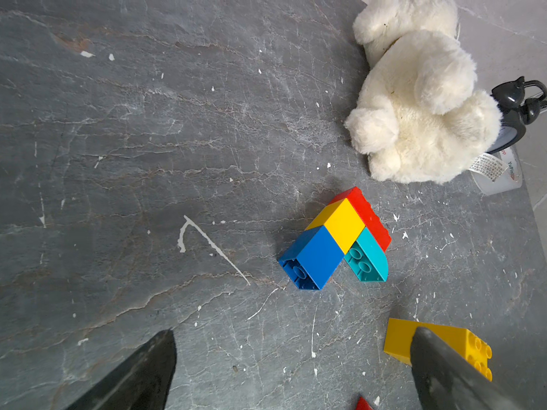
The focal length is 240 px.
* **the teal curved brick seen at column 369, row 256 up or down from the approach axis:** down
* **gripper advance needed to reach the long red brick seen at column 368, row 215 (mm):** 145
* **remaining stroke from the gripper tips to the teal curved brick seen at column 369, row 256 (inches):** 4.7
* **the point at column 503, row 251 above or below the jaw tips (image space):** above
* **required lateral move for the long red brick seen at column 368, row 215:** right
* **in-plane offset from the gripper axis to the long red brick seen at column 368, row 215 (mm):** 73 to the right, 24 down
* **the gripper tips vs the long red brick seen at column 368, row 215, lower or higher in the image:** lower
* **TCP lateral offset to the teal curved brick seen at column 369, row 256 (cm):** 7.0 to the right
